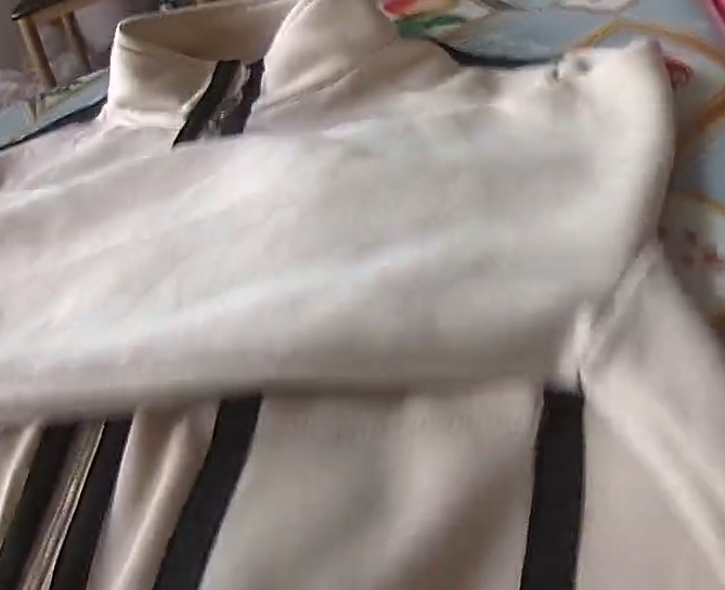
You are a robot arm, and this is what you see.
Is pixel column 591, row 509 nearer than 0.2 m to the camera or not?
Yes.
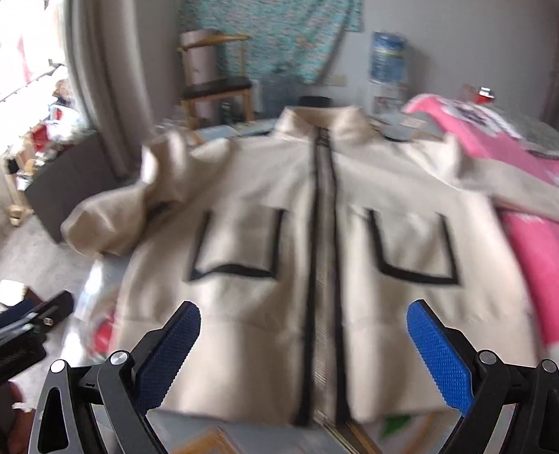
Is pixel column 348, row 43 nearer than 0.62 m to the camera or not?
No.
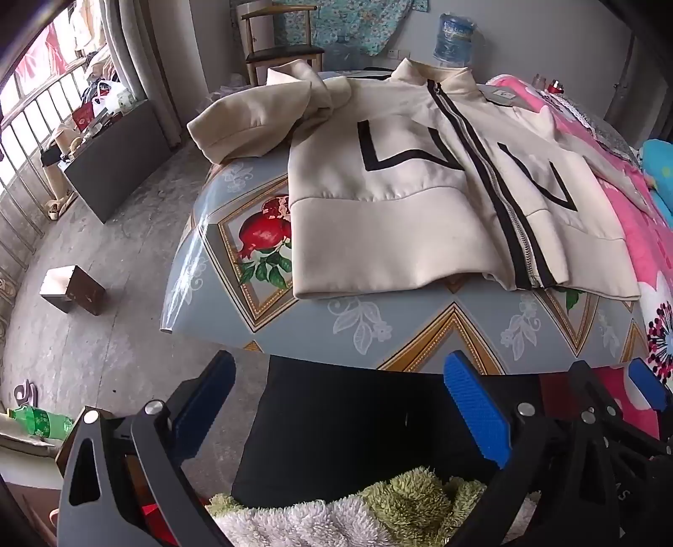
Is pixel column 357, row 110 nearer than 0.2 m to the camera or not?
No.
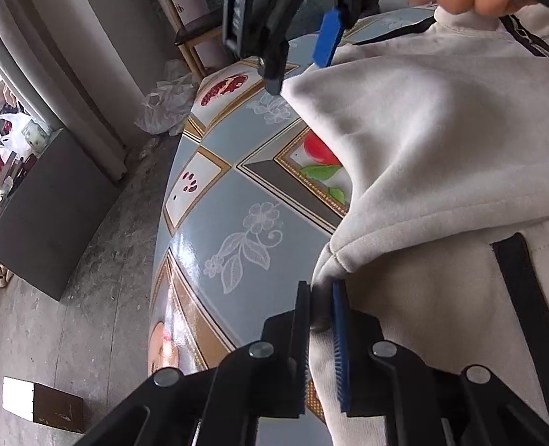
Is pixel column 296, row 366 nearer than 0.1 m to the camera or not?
Yes.
